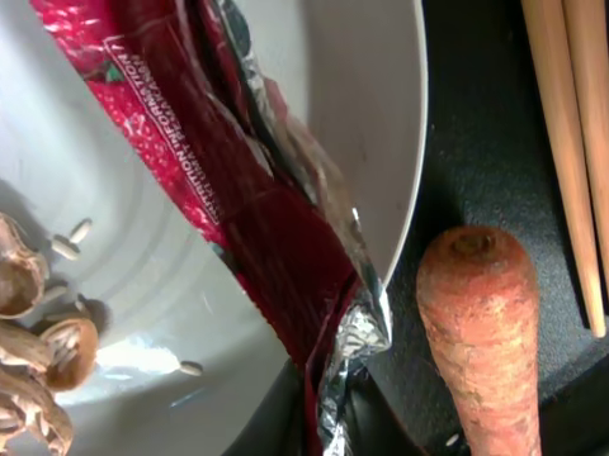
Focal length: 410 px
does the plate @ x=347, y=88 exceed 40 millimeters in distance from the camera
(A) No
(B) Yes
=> (B)
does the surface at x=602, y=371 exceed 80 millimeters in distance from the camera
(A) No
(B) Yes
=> (B)
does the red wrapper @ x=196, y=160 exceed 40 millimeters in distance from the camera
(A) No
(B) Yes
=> (B)
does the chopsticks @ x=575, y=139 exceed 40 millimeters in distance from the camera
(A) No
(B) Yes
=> (B)
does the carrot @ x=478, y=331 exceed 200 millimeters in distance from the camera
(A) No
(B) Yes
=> (A)
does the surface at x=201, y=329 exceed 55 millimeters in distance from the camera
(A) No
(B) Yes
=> (B)
